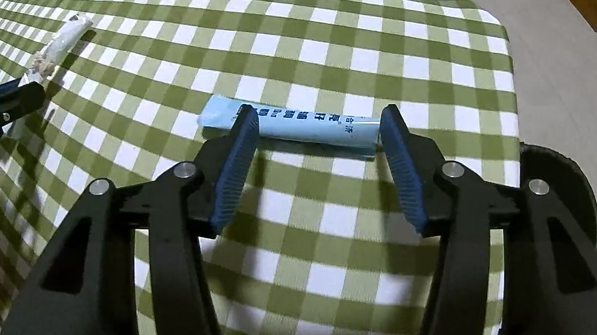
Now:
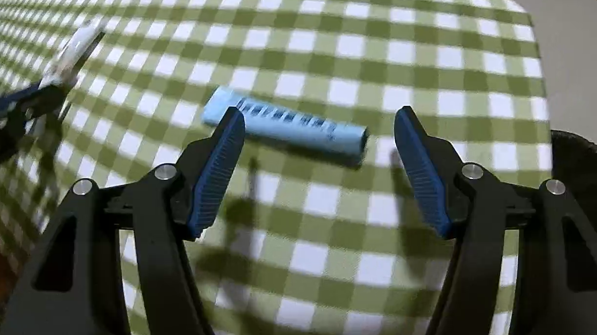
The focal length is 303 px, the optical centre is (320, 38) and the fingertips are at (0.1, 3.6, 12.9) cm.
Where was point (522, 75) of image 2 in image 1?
[491, 88]
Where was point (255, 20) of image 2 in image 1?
[221, 20]
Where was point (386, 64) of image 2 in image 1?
[350, 71]
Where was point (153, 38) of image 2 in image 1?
[123, 36]
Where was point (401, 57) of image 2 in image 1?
[367, 65]
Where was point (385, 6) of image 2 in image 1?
[354, 12]
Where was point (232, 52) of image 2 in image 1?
[197, 50]
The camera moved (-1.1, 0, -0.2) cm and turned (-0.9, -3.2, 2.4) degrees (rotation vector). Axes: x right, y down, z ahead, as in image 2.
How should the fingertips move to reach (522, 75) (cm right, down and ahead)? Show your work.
In image 1: (491, 88)
Lens distortion: too large to triangulate
Depth ≈ 14.7 cm
Right of the camera ≈ 11.7 cm
Down from the camera ≈ 2.2 cm
Offset = (right, down, depth) - fingertips = (11.7, 2.2, 14.7) - (0.1, 3.6, 12.9) = (11.6, -1.4, 1.8) cm
Between the fingers? no
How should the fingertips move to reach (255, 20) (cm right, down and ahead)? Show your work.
In image 1: (221, 20)
Lens distortion: too large to triangulate
Depth ≈ 19.6 cm
Right of the camera = (x - centre x) * depth / focal length = (255 - 320) * 19.6 / 303 = -4.2 cm
Down from the camera = (y - centre y) * depth / focal length = (20 - 38) * 19.6 / 303 = -1.2 cm
Offset = (right, down, depth) - fingertips = (-4.2, -1.2, 19.6) - (0.1, 3.6, 12.9) = (-4.3, -4.8, 6.7) cm
Between the fingers? no
